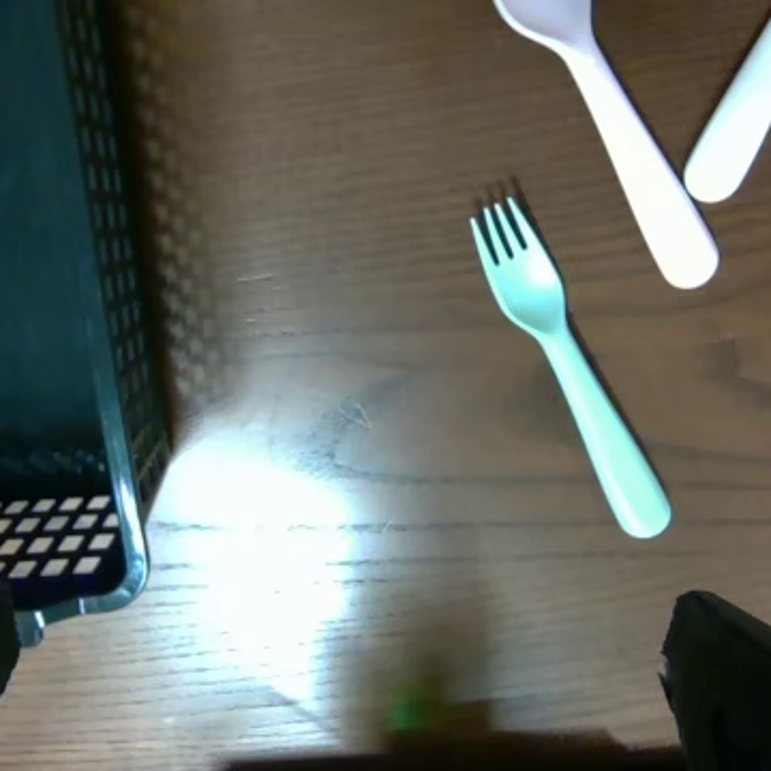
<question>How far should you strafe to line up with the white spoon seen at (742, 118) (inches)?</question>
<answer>For the white spoon seen at (742, 118): 5.9 in right.</answer>
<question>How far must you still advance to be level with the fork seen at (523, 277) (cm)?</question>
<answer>About 19.7 cm along the axis.</answer>
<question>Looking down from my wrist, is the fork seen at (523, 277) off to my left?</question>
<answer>no</answer>
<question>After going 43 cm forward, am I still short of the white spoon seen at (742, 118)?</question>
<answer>no</answer>
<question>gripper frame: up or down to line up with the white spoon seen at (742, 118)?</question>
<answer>For pointing at the white spoon seen at (742, 118), the required vertical shift in the gripper's own frame is up.</answer>
